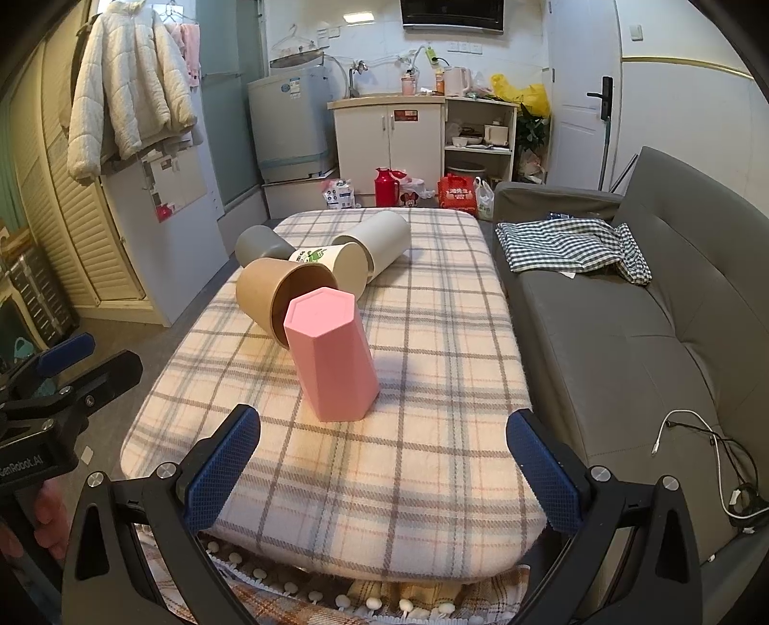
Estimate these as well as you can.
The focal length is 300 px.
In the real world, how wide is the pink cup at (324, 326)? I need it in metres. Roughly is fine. 0.05 metres
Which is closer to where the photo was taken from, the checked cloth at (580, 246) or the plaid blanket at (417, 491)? The plaid blanket
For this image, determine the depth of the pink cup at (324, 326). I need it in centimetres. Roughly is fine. 18 centimetres
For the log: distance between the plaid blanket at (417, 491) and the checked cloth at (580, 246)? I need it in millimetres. 894 millimetres
